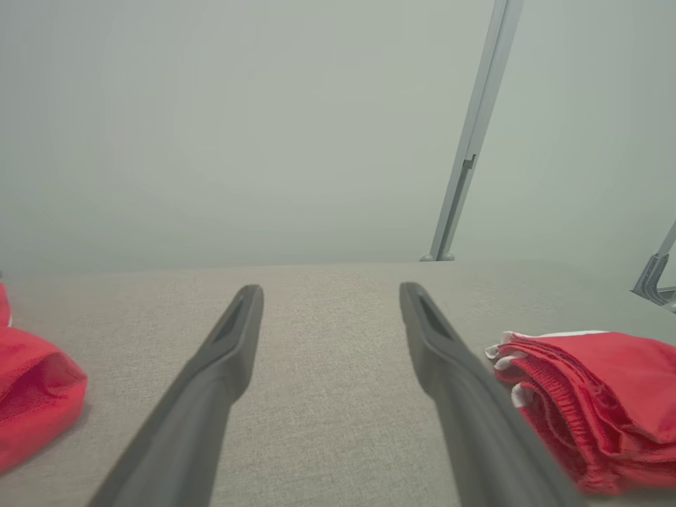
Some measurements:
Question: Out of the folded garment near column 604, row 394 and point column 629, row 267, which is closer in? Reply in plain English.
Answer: It looks like the folded garment near column 604, row 394 is nearer.

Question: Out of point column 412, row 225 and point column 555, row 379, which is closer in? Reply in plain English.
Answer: It looks like point column 555, row 379 is nearer.

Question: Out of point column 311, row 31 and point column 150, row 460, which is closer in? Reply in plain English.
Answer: It looks like point column 150, row 460 is nearer.

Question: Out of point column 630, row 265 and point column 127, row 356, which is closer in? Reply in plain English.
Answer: It looks like point column 127, row 356 is nearer.

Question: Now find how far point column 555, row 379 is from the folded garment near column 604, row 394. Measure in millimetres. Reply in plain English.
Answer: That's roughly 30 mm.

